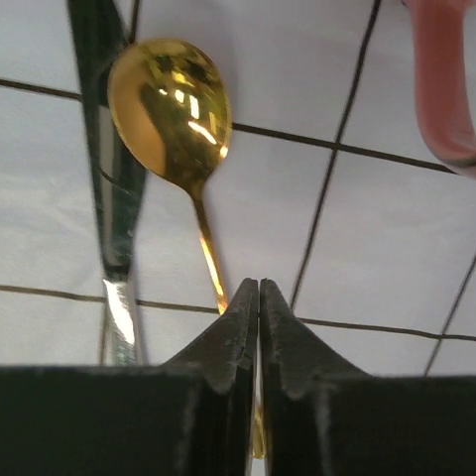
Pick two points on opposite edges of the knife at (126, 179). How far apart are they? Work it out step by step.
Physical size ≈ 2.0 cm
Opposite edges: (93, 183), (145, 177)
Apparent size = √((145 − 93)² + (183 − 177)²) = 52 px
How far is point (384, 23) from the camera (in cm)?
15.6
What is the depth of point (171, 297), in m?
0.189
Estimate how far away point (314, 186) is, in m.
0.177
